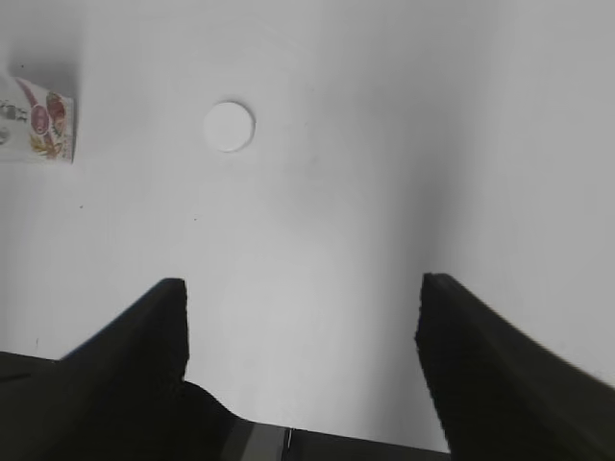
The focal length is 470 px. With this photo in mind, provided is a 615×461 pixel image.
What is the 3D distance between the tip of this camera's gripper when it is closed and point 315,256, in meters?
0.259

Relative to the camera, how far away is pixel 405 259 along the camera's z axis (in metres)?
0.377

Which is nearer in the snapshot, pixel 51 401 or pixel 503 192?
pixel 51 401

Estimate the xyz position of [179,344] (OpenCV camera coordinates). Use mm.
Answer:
(-31, 31, 112)

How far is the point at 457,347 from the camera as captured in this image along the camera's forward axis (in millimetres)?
96

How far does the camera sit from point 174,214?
15.15 inches

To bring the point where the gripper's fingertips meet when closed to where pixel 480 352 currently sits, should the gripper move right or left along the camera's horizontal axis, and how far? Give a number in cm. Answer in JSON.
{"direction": "right", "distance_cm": 3.2}

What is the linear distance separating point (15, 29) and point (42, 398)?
0.411m

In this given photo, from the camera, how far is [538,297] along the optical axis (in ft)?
1.223

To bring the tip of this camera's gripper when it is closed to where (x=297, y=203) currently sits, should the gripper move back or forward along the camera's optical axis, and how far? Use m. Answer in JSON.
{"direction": "forward", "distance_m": 0.258}

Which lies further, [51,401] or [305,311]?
[305,311]

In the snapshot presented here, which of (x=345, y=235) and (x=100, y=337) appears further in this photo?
(x=345, y=235)

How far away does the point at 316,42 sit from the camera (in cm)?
37.3

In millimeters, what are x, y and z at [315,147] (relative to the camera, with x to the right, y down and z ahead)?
(5, -52, 377)

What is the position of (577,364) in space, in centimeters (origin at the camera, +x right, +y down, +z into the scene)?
(21.0, 11.9, 37.3)

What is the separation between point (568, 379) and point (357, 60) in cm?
33.2

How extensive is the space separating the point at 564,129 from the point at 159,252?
1.095 feet

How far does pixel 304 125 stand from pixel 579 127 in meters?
0.213

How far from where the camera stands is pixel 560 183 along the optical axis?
14.51 inches

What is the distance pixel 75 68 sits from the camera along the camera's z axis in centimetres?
38.3

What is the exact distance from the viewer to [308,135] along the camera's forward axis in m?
0.377

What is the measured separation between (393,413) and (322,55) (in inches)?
11.48

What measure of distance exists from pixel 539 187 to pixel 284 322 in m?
0.227

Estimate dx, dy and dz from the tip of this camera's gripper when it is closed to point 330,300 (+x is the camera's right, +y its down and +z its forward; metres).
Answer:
(0.018, 0.045, 0.260)

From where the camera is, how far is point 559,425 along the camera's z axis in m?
0.062
